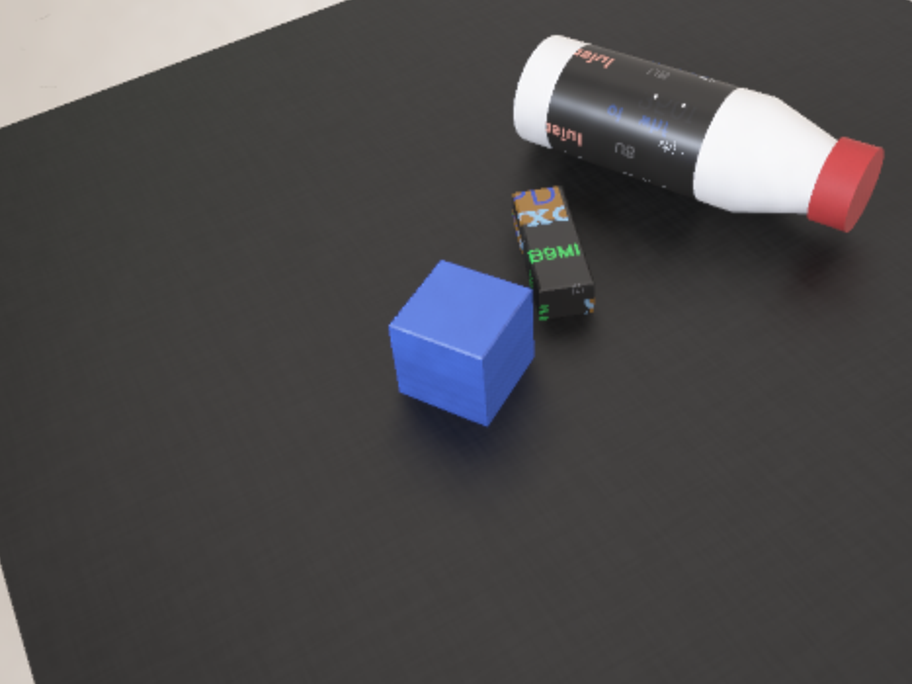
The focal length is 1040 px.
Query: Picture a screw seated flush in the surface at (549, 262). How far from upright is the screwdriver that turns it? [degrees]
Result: 0
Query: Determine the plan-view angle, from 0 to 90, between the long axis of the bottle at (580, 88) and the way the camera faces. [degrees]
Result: 50
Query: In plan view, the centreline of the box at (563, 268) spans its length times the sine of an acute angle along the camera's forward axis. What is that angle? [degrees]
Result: 82
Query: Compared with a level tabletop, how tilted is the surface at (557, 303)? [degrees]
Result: 90
